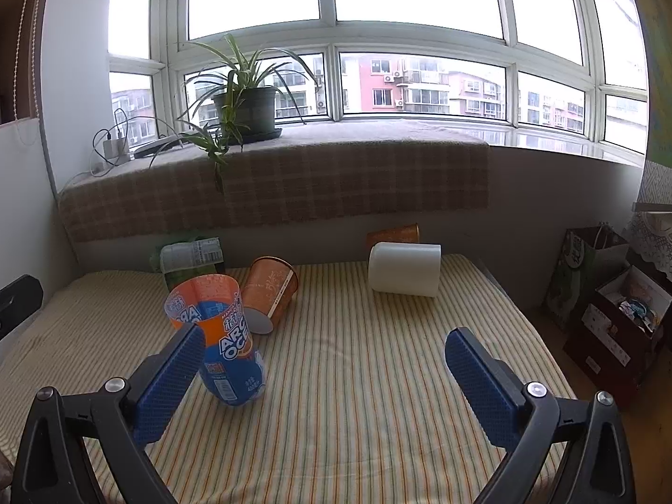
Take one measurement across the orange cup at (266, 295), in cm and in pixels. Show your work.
Physical size ≈ 6.1 cm
Endpoints: (244, 284), (287, 306)
Size in pixels = √((287 − 244)² + (306 − 284)²) = 48 px
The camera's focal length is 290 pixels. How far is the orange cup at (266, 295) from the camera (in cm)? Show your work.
Depth = focal length × physical size ÷ size in pixels = 290 × 6.1 ÷ 48 = 36.9 cm
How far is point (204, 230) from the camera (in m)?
0.519
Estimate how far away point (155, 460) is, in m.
0.180
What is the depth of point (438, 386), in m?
0.257
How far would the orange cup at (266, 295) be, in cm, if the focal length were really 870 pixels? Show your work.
Depth = focal length × physical size ÷ size in pixels = 870 × 6.1 ÷ 48 = 110.6 cm
